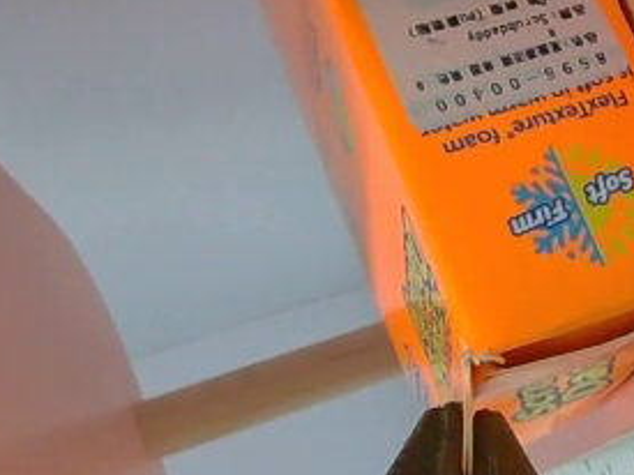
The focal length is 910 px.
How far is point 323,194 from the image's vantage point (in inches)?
27.73

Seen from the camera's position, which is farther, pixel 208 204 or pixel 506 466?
pixel 208 204

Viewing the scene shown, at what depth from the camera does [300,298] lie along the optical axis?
2.958ft

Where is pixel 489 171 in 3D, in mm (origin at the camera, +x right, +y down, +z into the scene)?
(24, -9, 128)

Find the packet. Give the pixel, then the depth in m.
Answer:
[517, 127], 0.130 m

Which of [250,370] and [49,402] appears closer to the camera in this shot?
[49,402]

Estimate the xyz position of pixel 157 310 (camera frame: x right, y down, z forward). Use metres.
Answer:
(-0.134, 0.064, 0.817)

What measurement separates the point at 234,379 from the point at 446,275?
34.2cm

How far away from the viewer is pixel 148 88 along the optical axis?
0.52 m

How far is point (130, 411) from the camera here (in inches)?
17.51

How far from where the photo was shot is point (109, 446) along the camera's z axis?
0.39m

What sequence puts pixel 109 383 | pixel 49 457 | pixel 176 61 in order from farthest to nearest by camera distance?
pixel 176 61 > pixel 109 383 > pixel 49 457

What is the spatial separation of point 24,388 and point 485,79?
0.23 meters

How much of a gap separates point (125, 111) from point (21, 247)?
180mm

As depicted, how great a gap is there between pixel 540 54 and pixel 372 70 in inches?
0.98

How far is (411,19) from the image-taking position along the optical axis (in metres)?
0.14

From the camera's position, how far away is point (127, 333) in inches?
33.09

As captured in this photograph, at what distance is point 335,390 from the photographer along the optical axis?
17.80 inches
